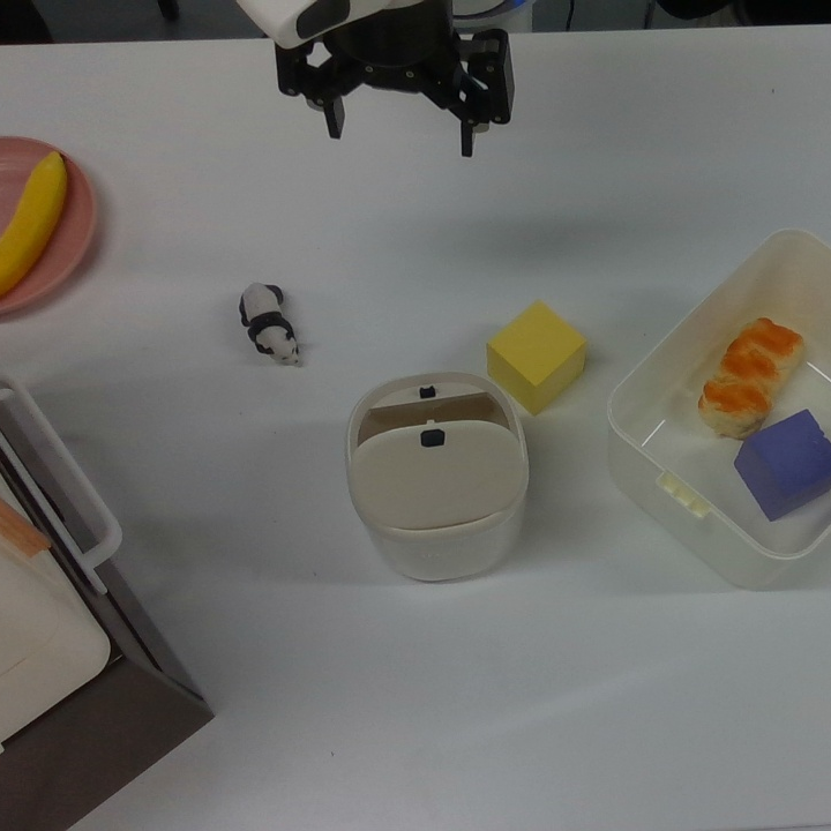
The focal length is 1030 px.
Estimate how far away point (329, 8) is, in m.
0.533
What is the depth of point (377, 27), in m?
0.575
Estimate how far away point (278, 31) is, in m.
0.524
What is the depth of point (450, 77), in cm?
66.9
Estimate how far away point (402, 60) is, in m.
0.602
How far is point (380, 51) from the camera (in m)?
0.592
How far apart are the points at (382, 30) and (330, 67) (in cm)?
10.4
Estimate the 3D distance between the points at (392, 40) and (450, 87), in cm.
8.4
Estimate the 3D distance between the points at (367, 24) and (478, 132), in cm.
14.0
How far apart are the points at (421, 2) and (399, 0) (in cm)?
2.4
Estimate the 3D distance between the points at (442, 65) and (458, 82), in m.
0.034
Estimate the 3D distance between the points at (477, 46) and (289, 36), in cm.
14.0
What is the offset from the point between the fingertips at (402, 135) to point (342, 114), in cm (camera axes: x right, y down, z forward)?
-4.1, -1.3, -0.6
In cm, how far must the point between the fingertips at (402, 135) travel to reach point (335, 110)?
5.1
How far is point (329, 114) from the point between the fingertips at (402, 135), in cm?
5.4
